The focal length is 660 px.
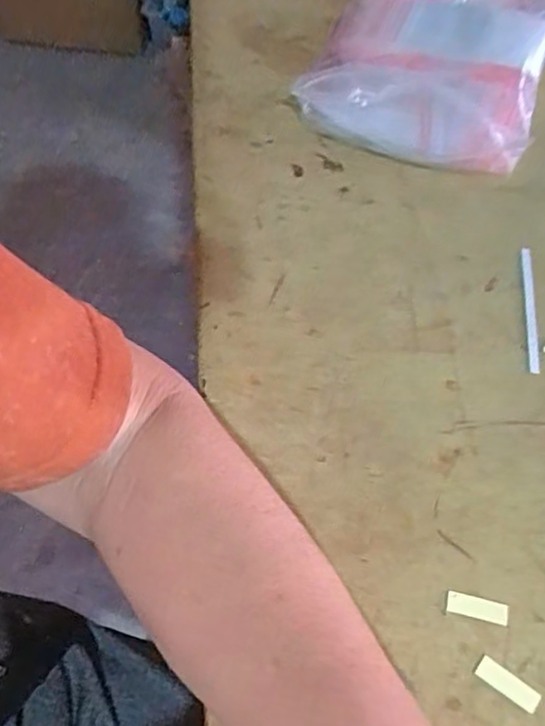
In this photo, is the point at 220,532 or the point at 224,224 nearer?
the point at 220,532

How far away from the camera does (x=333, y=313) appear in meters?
0.39

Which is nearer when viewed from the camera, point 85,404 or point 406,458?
point 85,404

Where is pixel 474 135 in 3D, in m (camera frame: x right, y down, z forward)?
(0.135, -0.151, 0.467)

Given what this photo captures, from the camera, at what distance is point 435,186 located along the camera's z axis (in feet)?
1.51

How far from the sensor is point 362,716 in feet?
0.65

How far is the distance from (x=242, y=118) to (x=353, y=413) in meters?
0.26

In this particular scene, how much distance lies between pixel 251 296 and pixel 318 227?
6.9cm

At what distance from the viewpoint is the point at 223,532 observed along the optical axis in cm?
24.4

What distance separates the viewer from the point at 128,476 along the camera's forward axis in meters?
0.27

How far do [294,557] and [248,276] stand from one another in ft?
0.71

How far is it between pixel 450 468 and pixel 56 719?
299 millimetres

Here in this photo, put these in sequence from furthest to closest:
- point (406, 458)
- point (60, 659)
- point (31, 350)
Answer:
point (60, 659), point (406, 458), point (31, 350)

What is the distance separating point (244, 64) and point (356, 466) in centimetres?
35.4

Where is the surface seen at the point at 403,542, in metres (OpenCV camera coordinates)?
(0.064, 0.088, 0.316)

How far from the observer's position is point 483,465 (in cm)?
34.2

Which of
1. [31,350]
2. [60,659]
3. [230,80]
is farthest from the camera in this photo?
[230,80]

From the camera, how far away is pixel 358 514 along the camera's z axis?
32.3cm

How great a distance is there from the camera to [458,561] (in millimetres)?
311

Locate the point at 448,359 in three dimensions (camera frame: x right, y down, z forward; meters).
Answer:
(0.100, -0.001, 0.380)

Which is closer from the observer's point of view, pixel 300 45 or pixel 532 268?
pixel 532 268

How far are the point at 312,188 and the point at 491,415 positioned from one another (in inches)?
7.74

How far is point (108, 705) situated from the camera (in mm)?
426
